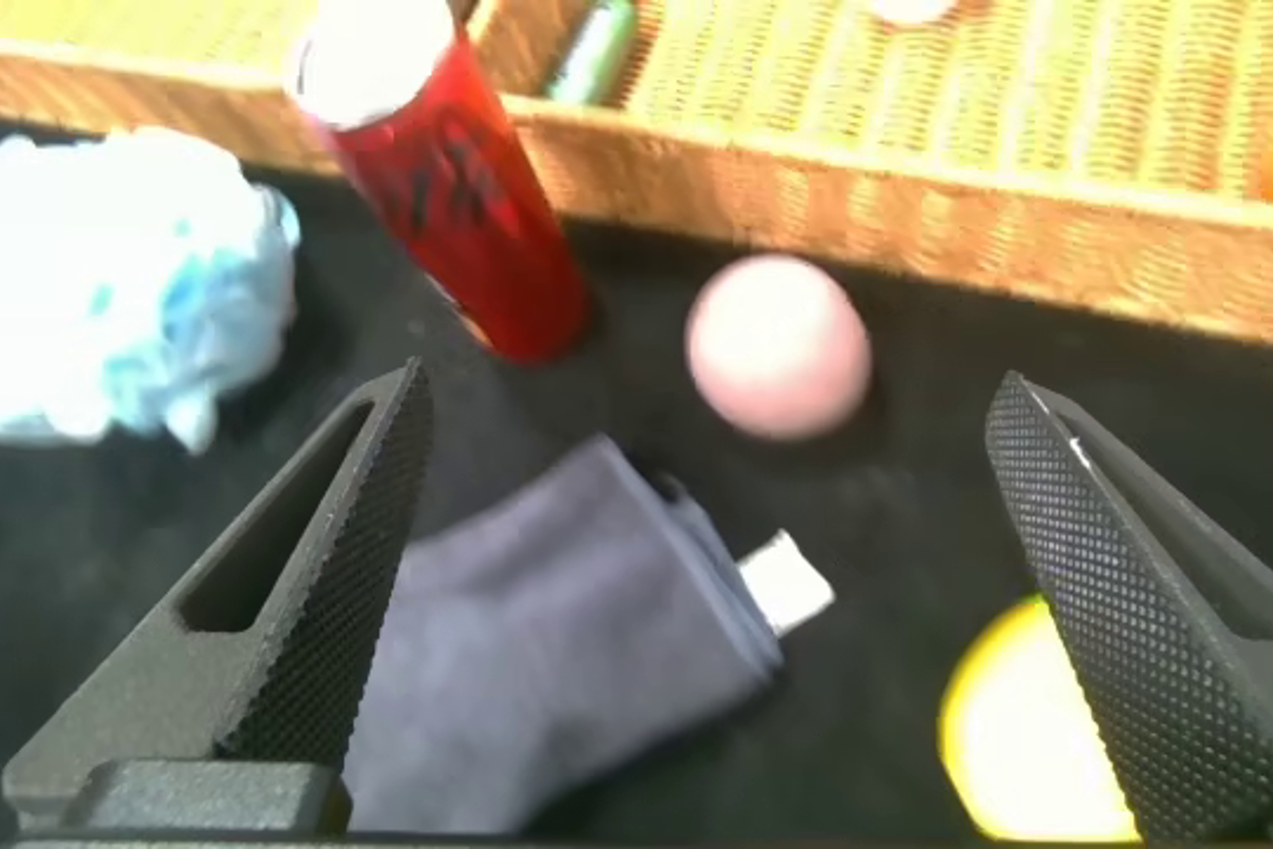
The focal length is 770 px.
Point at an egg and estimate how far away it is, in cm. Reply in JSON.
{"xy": [781, 354], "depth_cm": 26.8}
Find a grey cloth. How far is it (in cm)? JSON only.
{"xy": [576, 635], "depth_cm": 26.7}
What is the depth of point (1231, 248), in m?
0.244
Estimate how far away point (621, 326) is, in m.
0.332
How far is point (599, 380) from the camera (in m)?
0.324
